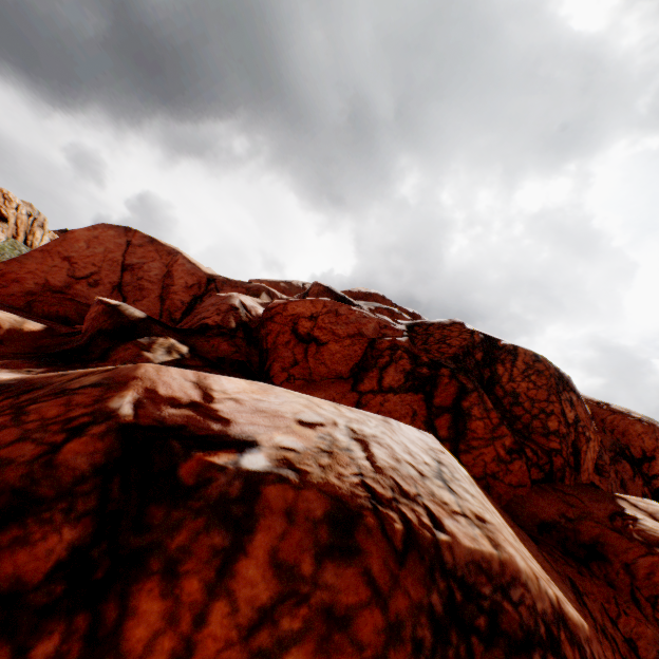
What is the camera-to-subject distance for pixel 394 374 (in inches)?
548

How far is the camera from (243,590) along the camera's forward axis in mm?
3322

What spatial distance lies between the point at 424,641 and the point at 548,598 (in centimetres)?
306

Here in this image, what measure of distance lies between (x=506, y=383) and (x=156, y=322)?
16.6 metres

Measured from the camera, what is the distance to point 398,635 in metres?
3.24

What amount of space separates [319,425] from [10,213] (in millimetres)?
62486

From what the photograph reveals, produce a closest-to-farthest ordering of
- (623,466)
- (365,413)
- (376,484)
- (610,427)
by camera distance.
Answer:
(376,484) → (365,413) → (623,466) → (610,427)

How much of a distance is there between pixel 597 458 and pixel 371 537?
894 inches

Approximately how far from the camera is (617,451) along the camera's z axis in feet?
69.9

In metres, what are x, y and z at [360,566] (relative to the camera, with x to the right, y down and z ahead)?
(0.32, 2.42, 3.44)

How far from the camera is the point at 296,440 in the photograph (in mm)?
4971

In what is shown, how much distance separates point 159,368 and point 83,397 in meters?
1.20

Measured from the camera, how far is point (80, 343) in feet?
48.5

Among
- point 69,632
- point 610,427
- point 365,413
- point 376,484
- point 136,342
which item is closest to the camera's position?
point 69,632

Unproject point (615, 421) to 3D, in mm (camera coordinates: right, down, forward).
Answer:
(19135, 6213, 22638)

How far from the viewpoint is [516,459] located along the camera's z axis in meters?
13.1

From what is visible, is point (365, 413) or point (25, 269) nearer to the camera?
point (365, 413)

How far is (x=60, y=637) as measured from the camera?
3.07 meters

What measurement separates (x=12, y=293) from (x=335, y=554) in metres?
29.3

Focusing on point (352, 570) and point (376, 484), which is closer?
point (352, 570)

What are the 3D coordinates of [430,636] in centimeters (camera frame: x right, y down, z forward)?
(101, 307, 338)

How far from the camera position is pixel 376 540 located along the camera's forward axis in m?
3.59

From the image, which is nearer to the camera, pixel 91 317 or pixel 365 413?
pixel 365 413
